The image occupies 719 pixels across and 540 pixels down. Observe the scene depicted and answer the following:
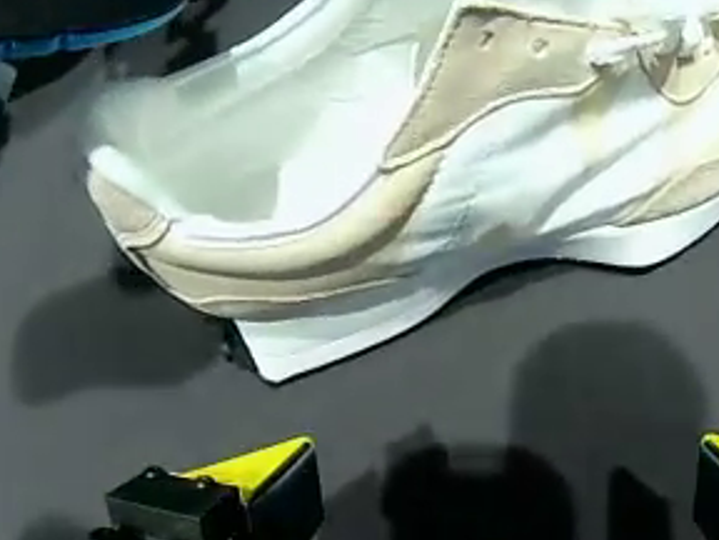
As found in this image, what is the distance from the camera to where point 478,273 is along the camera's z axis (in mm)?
191

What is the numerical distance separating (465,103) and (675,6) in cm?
7.5

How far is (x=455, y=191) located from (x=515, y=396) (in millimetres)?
88

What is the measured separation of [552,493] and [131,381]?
19.3cm

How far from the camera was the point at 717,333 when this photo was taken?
0.545ft

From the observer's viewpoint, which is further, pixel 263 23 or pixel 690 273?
pixel 263 23

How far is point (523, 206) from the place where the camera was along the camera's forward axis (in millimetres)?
147

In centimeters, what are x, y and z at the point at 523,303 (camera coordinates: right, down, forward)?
(6.2, 1.3, 19.5)

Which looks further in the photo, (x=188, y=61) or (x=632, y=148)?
(x=188, y=61)

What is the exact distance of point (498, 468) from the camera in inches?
6.93

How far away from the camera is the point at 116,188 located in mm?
125

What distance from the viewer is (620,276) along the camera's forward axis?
18.7 cm

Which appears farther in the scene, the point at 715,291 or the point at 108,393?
the point at 108,393

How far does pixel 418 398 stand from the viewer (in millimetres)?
194

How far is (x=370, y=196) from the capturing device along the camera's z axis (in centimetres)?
13.2

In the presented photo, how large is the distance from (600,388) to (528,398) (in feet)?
0.089

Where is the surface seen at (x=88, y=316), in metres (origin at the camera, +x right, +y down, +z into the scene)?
(-0.149, 0.024, 0.260)

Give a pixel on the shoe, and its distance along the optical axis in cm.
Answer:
(475,108), 12.2 cm
